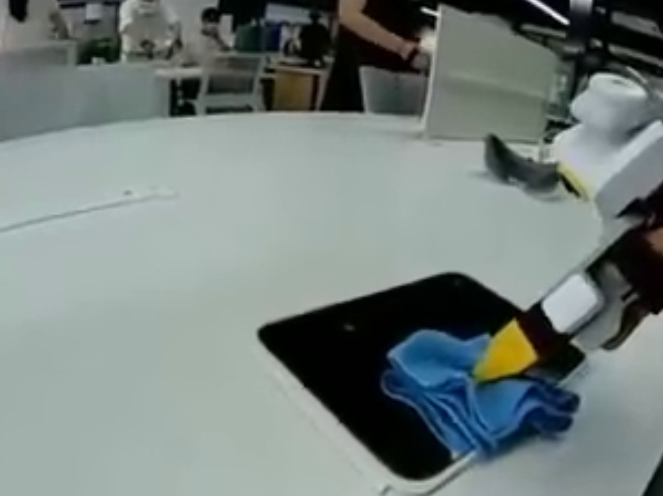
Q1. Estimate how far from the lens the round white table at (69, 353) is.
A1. Around 11.2 inches

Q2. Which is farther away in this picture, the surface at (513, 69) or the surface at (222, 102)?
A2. The surface at (222, 102)

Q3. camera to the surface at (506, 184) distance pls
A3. Around 36.3 inches

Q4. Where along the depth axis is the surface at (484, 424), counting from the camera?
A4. Around 9.9 inches

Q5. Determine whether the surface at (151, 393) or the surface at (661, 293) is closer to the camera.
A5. The surface at (661, 293)

